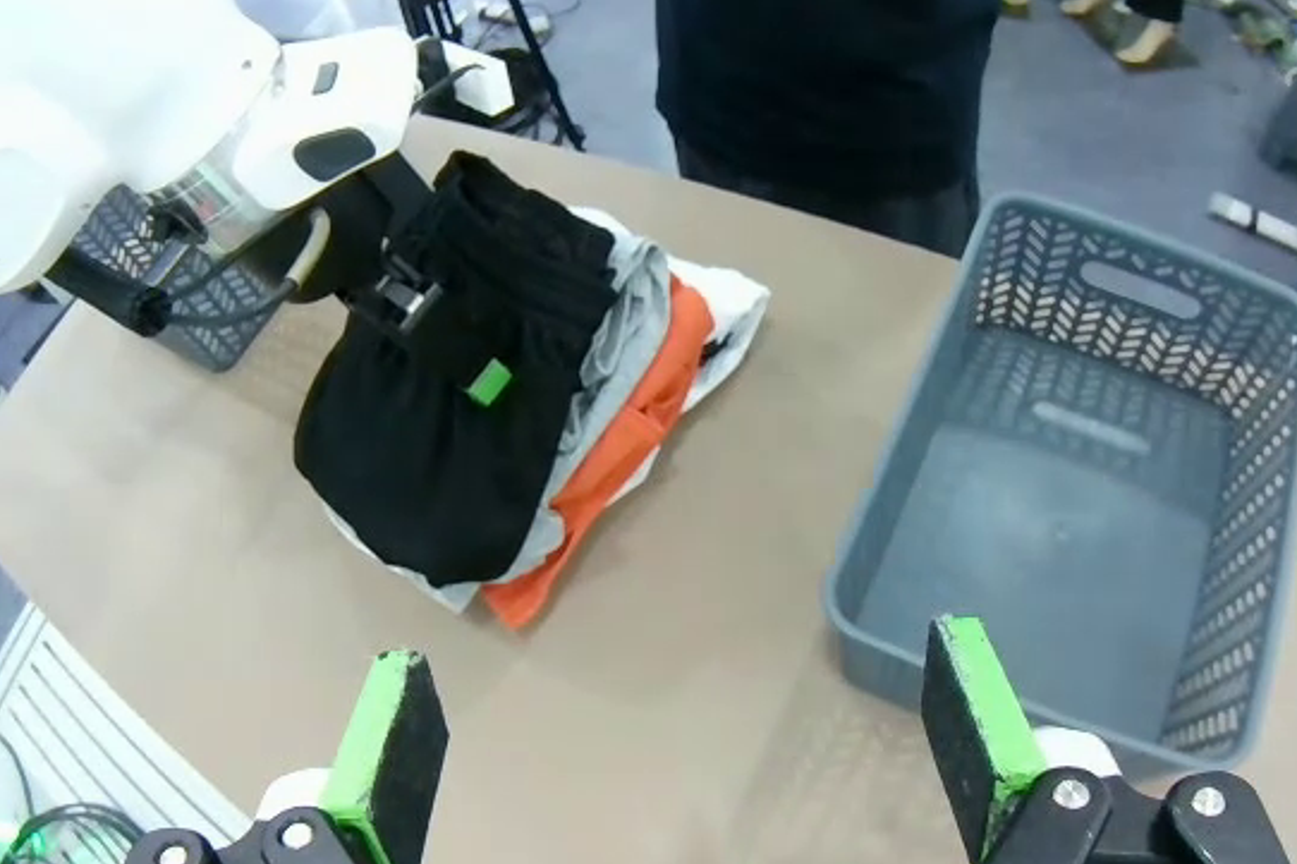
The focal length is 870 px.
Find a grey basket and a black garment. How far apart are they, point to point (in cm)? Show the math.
Grey basket: at (1094, 460), depth ≈ 55.0 cm
Black garment: at (436, 472), depth ≈ 44.8 cm
Offset in the image plane ≈ 40.2 cm
Depth offset = 55.0 - 44.8 = 10.2 cm
Straight-line distance = √(offset in the image plane² + depth offset²) = √(40.2² + 10.2²) = 41.5 cm
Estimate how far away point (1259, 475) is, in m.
0.46
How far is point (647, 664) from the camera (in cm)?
51.5
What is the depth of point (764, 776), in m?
0.47
